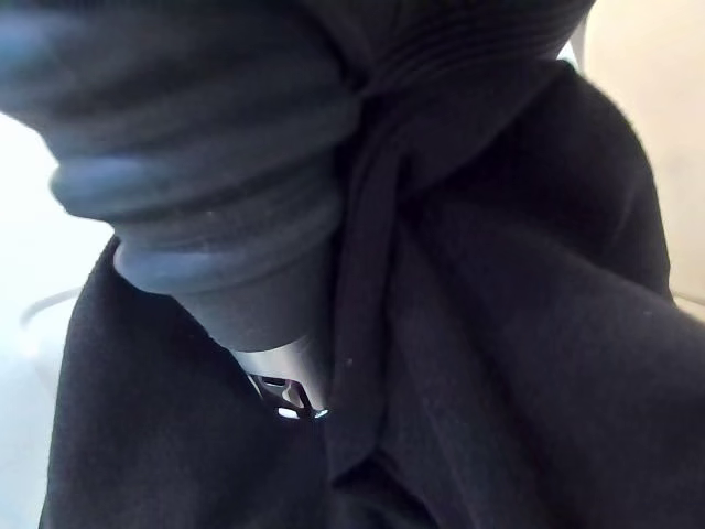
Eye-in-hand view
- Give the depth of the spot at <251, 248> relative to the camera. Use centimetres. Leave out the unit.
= 5.1
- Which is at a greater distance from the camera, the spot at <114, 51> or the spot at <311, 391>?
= spot at <311, 391>
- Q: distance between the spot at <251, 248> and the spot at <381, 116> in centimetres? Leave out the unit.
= 3.0
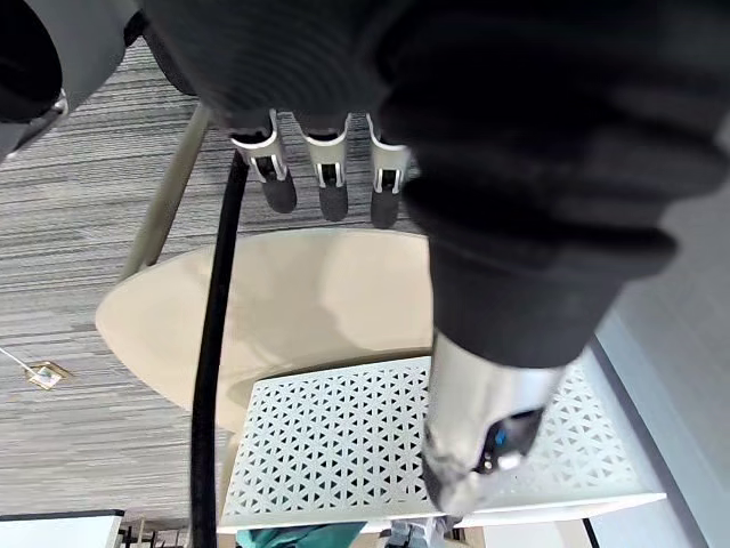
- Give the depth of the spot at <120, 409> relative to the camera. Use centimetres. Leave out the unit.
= 119.8
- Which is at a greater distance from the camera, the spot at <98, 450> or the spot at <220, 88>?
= spot at <98, 450>
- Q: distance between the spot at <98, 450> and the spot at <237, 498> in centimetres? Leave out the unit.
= 164.7
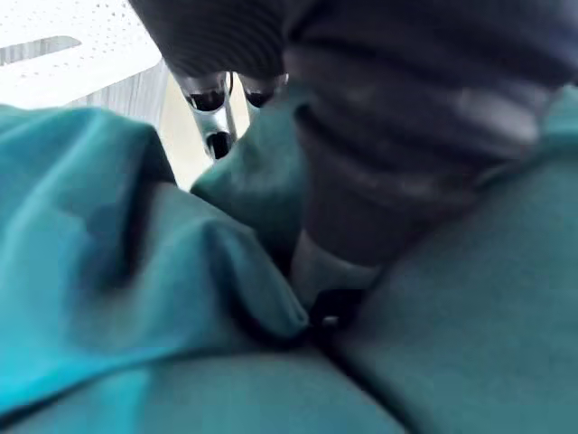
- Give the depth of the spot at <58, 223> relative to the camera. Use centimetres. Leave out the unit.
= 6.3
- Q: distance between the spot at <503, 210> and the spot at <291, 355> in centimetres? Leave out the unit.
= 5.0
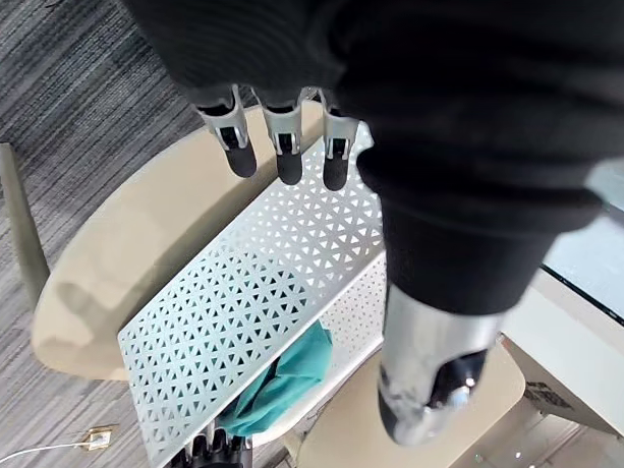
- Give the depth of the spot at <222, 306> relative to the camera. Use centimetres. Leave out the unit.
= 24.0
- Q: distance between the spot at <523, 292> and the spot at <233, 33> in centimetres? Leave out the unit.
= 7.5
